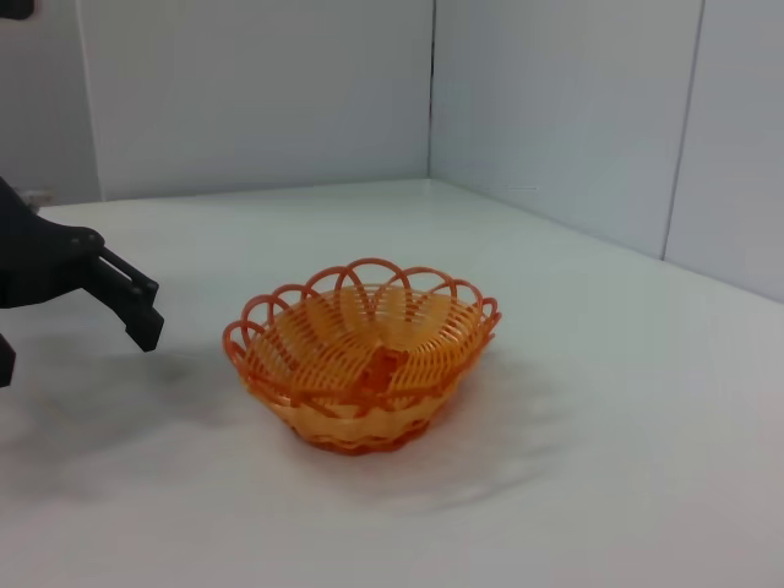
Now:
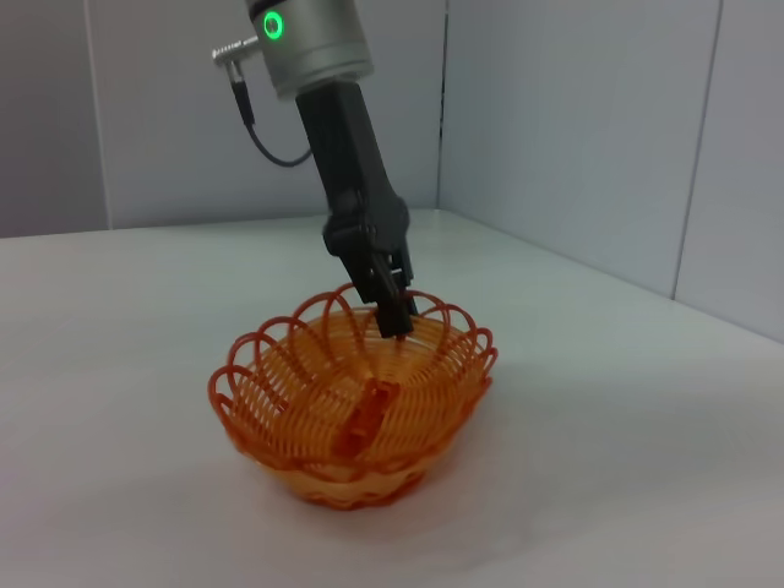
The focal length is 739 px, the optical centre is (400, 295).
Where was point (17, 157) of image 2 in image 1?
[9, 130]
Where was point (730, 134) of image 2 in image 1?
[718, 96]
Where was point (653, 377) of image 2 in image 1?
[643, 333]
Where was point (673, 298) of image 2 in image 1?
[662, 258]
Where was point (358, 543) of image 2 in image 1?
[363, 486]
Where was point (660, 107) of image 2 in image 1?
[649, 71]
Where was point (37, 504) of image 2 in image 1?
[51, 456]
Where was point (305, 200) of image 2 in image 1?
[297, 170]
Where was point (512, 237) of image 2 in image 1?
[504, 204]
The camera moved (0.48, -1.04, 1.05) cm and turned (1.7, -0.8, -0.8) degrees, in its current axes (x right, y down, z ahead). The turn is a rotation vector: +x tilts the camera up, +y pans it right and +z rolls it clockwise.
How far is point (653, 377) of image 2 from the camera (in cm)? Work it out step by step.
Same point in image 1: (643, 333)
Lens distortion: small
With the camera's turn undone = (643, 333) rotated by (-1.7, 0.8, 0.8) degrees = (654, 359)
Disparity in y = 359 - 377 = -18 px
Pixels from centre = 359 - 295 = 64 px
Depth = (focal length * move down - pixels from centre * move ahead) / disparity = (739 * (-1.04) - 64 * 1.05) / (-18) = (-768.56 - 67.2) / (-18) = -835.76 / (-18) = 46.4 cm
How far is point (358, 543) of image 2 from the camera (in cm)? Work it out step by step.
Same point in image 1: (363, 486)
Lens distortion: small
With the camera's turn undone = (363, 486) rotated by (-1.7, 0.8, 0.8) degrees = (370, 509)
Disparity in y = 509 - 543 = -34 px
Pixels from centre = 509 - 295 = 214 px
Depth = (focal length * move down - pixels from centre * move ahead) / disparity = (739 * (-1.04) - 214 * 1.05) / (-34) = (-768.56 - 224.7) / (-34) = -993.26 / (-34) = 29.2 cm
